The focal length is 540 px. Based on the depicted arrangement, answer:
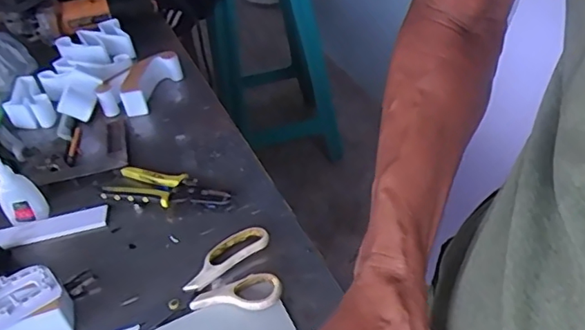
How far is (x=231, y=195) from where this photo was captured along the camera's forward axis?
65.3 cm

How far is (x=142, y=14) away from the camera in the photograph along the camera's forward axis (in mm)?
1042

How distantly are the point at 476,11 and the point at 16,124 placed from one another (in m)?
0.692

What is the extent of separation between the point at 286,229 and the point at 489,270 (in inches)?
13.81

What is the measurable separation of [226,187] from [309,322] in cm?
21.7

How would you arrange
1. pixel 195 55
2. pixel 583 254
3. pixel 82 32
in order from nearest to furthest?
pixel 583 254 < pixel 82 32 < pixel 195 55

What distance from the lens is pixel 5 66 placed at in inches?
33.85

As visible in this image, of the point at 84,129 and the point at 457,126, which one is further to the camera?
the point at 84,129

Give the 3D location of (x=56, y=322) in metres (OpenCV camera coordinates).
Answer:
(-0.224, 0.150, 0.530)

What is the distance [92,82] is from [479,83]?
1.953ft

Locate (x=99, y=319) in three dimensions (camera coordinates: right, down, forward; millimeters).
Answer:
(-193, 154, 553)

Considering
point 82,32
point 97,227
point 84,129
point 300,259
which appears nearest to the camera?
point 300,259

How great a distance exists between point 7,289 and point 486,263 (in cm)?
45.4

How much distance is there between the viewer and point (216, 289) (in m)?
0.560

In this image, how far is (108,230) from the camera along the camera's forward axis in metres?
0.647

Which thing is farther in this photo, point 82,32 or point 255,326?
point 82,32

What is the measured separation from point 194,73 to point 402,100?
59.1 centimetres

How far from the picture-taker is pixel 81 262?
607mm

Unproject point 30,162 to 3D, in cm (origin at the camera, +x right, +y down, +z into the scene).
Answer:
(-34.7, -0.4, 73.8)

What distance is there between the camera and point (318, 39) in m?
1.837

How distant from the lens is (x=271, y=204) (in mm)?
651

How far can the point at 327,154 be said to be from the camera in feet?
6.082

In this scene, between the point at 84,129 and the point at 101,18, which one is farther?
the point at 101,18
